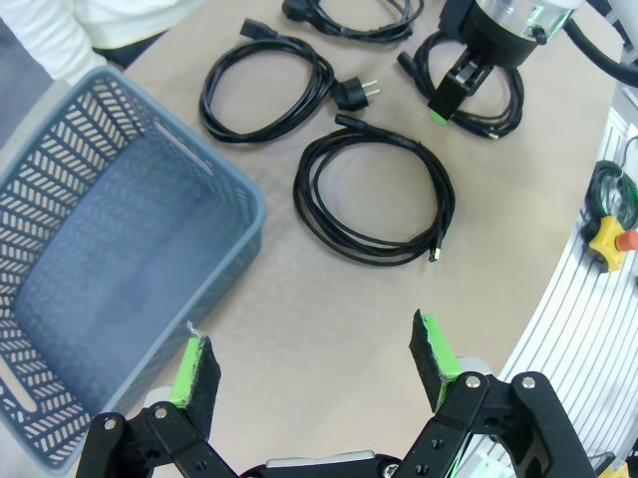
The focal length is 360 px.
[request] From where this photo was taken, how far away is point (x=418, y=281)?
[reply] 0.375 m
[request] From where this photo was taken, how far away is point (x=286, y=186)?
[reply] 0.381 m
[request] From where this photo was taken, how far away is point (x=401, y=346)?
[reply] 0.363 m
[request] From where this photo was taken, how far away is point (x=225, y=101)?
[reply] 0.393 m
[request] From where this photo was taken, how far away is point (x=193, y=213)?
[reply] 0.365 m
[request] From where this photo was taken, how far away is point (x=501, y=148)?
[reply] 0.411 m
